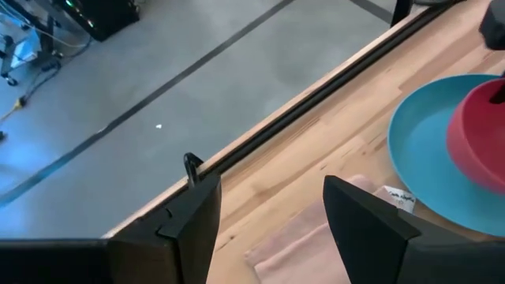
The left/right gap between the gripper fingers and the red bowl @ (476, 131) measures 30.2 centimetres to the right.
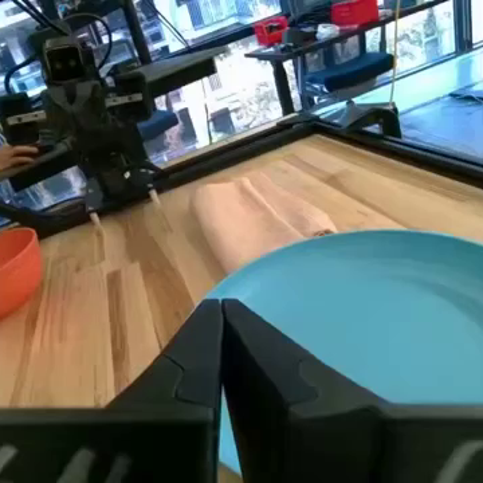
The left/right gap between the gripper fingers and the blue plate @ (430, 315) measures 17.1 centimetres to the right.
